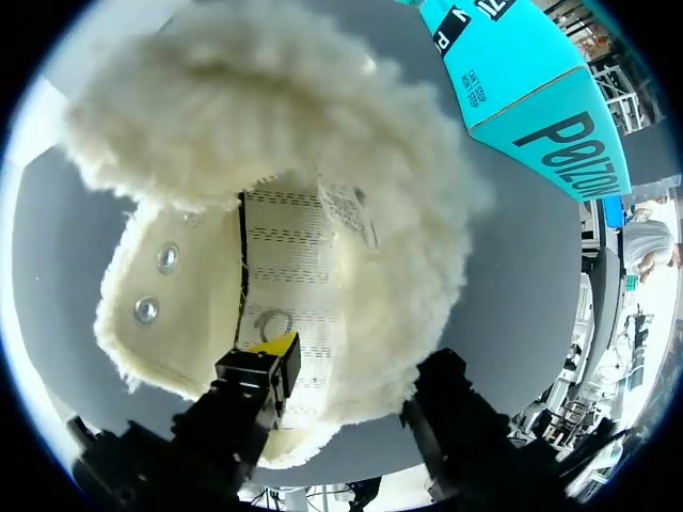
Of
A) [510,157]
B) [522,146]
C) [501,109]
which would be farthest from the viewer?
[510,157]

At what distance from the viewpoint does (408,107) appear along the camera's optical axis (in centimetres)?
16.1

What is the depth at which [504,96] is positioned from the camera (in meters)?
0.119

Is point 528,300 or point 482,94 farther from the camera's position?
point 528,300

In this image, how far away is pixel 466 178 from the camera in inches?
7.06

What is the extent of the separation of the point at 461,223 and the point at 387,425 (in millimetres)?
194

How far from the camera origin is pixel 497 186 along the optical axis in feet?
0.627

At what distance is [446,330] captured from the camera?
172mm

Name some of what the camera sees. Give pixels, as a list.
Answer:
- shoe (299,140)

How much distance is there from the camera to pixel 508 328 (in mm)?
195

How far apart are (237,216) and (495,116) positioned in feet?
0.749

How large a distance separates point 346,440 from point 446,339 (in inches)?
5.07

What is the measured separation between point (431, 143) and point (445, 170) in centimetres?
2.6

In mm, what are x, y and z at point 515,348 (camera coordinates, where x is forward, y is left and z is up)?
(201, -215, -118)

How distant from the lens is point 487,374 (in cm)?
18.8

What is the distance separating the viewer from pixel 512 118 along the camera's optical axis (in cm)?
13.0

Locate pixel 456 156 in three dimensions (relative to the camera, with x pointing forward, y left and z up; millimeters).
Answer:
(176, -105, 92)

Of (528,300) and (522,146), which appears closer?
(522,146)
